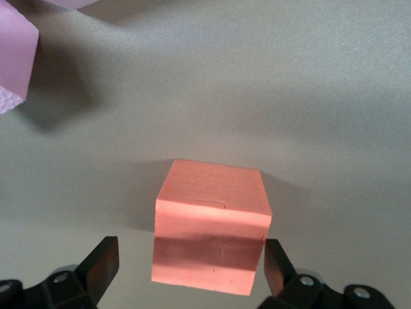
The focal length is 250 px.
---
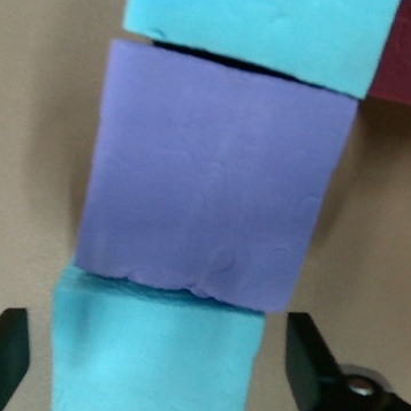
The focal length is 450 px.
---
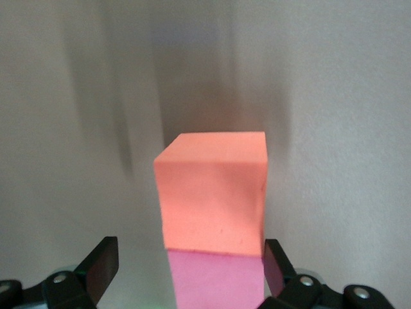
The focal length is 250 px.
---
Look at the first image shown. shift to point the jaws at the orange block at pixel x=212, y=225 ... Right 1.3 centimeters; up 2.9 centimeters
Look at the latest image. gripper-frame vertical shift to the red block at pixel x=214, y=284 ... Down 1.4 centimeters
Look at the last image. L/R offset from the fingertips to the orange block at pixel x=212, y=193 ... Right 1.3 centimeters
